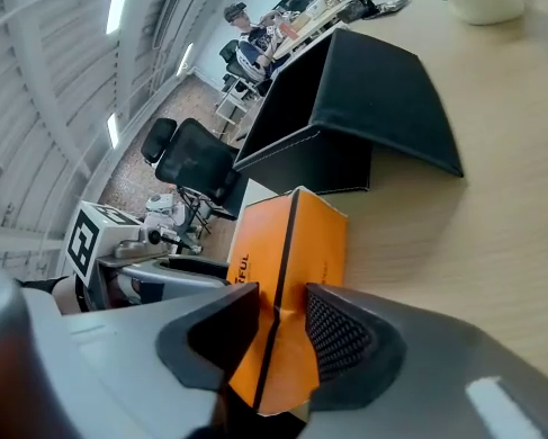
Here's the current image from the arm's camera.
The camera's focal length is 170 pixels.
Question: Between the spot at (217, 117) and the spot at (224, 195), how far is it? Use cm. Roughly is fine. Digits only.
Answer: 465

Question: Find the depth of the spot at (217, 117). Use cm. Roughly is fine. Digits only.
Answer: 462

Question: Is the spot at (324, 329) in front of the spot at (224, 195), as seen from the camera? Reply YES or NO.
Answer: YES

Question: When you look at this photo, can you tell me which of the two, the spot at (176, 256) or the spot at (441, 176), is positioned farther away from the camera that took it?
Answer: spot at (176, 256)

